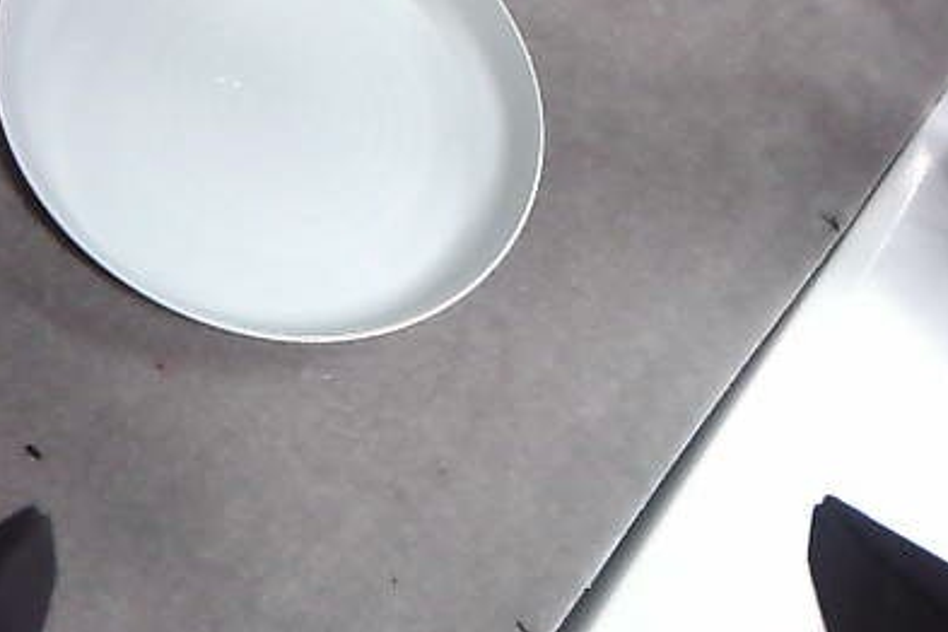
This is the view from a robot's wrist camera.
> How much lateral travel brings the tool tip in line with the white plate seen at (268, 97) (cm)? Number only. Positive means right.
-5.9
> How far to go forward till I'm level with the white plate seen at (268, 97) (cm)? Number only.
27.4
